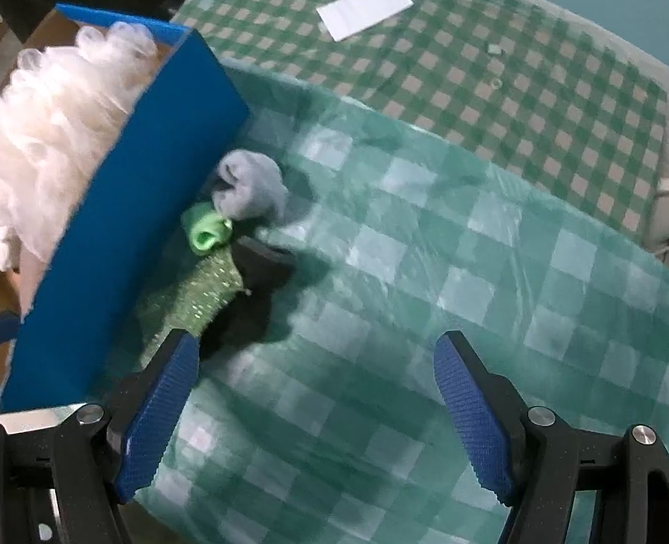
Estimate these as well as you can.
By what amount is pixel x=411, y=92 deeper than pixel x=344, y=329? A rough figure will do.
=> 367 mm
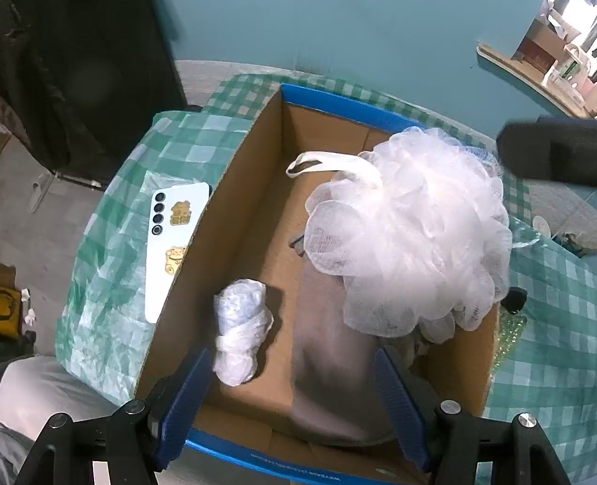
By what amount is pixel x=232, y=103 deeper than pixel x=341, y=393? A rough figure will do.
=> 644 mm
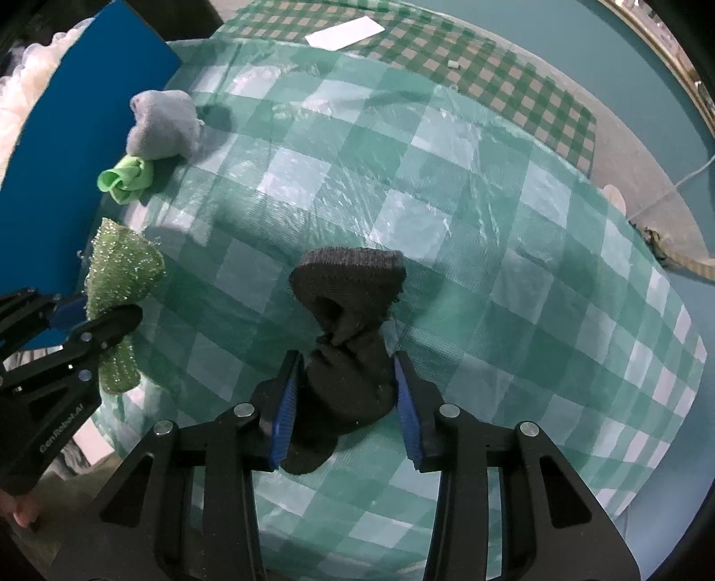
By what amount is pixel x=515, y=103 deeper than pixel x=219, y=205? A rough figure will do.
=> 284 mm
